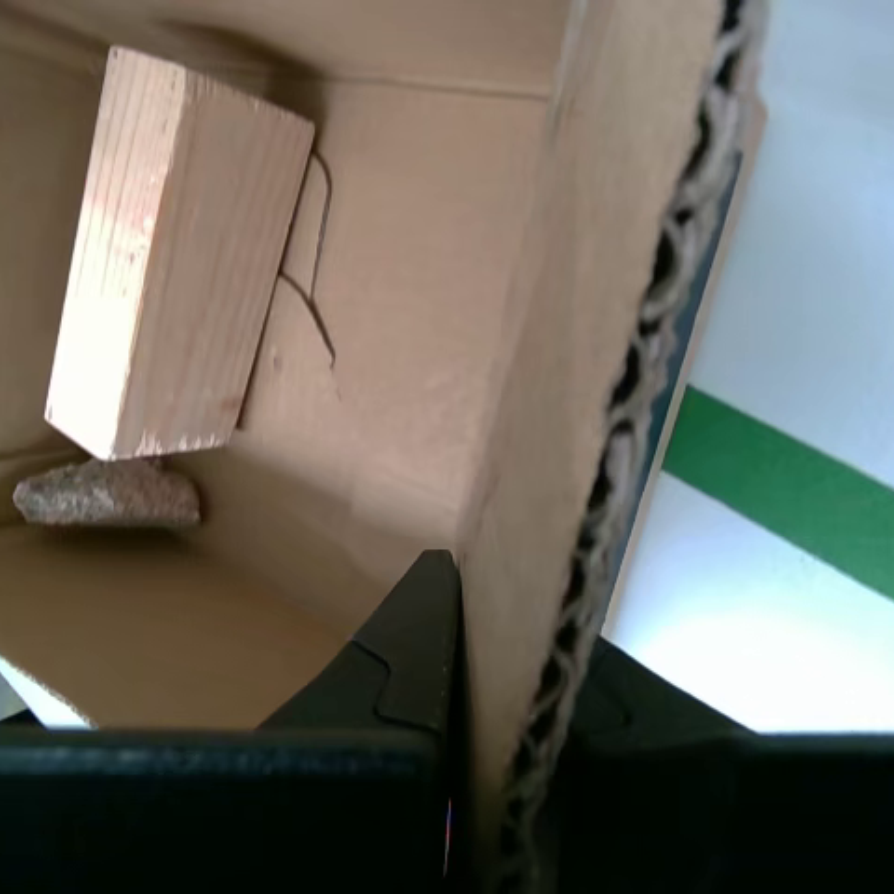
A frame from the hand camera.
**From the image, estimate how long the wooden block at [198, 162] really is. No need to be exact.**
12 cm

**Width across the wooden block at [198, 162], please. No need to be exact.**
7 cm

